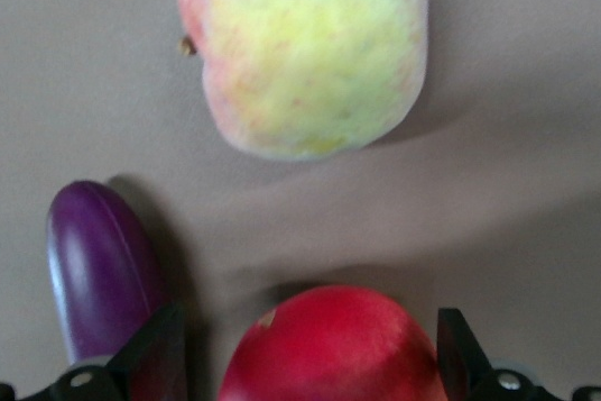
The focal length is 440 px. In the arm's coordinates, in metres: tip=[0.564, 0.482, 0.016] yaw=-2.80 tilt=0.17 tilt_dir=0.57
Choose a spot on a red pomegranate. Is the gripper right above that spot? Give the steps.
Red pomegranate: pixel (327, 361)
Spot straight below the gripper: (314, 318)
Gap right in the picture ~ 0.011 m
Gap up in the picture ~ 0.004 m
Picture right, in the arm's axes = (cos(yaw), sin(yaw)) = (cos(-2.80), sin(-2.80)) = (-0.942, -0.335)
Picture up, in the arm's axes = (-sin(yaw), cos(yaw)) = (0.335, -0.942)
Move = gap right * picture right + gap up * picture up = 0.011 * (-0.942, -0.335) + 0.004 * (0.335, -0.942) = (-0.009, -0.007) m
Goal = tip + move = (0.564, 0.482) + (-0.009, -0.007) = (0.555, 0.475) m
Length of the move = sqrt((-0.009)**2 + (-0.007)**2) = 0.011 m
Lined up (within 0.02 m)? 0.011 < 0.02, so yes
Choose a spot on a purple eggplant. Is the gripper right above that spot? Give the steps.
Purple eggplant: pixel (100, 260)
Spot straight below the gripper: (314, 318)
Gap right in the picture ~ -0.080 m
Gap up in the picture ~ 0.022 m
Picture right, in the arm's axes = (cos(yaw), sin(yaw)) = (cos(-2.80), sin(-2.80)) = (-0.942, -0.335)
Picture up, in the arm's axes = (-sin(yaw), cos(yaw)) = (0.335, -0.942)
Move = gap right * picture right + gap up * picture up = -0.080 * (-0.942, -0.335) + 0.022 * (0.335, -0.942) = (0.083, 0.006) m
Goal = tip + move = (0.564, 0.482) + (0.083, 0.006) = (0.647, 0.488) m
Length of the move = sqrt(0.083**2 + 0.006**2) = 0.083 m
Lined up (within 0.02 m)? 0.083 >= 0.02, so no
